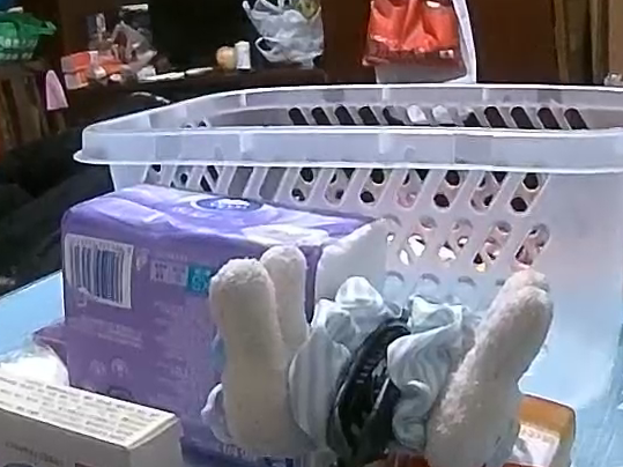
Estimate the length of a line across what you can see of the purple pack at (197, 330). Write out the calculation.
Physical span ≈ 8.8 cm
Edges: (184, 418), (218, 198)
Span in pixels = √((218 - 184)² + (418 - 198)²) = 223 px
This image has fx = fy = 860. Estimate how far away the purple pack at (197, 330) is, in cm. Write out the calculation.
Depth = focal length · physical span / span in pixels = 860 · 8.8 / 223 = 33.9 cm
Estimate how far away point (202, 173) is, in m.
0.381
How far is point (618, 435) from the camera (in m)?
0.348
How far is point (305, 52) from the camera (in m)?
2.887
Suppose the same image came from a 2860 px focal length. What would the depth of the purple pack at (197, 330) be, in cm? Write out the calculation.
Depth = focal length · physical span / span in pixels = 2860 · 8.8 / 223 = 112.9 cm
